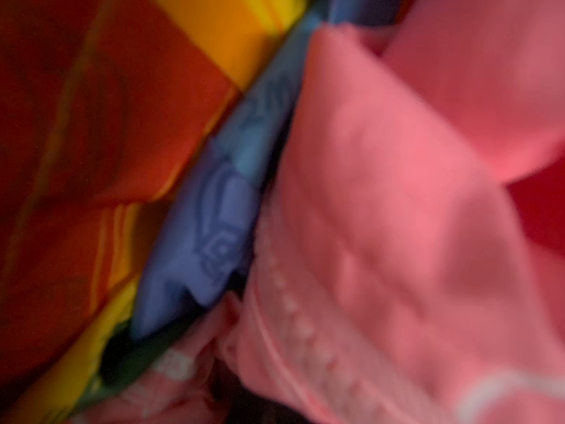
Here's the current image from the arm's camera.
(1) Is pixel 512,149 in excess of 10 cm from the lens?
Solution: no
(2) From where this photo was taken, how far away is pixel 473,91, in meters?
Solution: Close to 0.055 m.
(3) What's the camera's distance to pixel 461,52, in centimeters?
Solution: That's 5.5 cm.
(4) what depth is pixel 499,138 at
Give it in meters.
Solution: About 0.057 m from the camera.
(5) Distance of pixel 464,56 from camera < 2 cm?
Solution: no
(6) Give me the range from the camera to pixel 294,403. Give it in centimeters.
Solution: Maybe 6.6 cm.
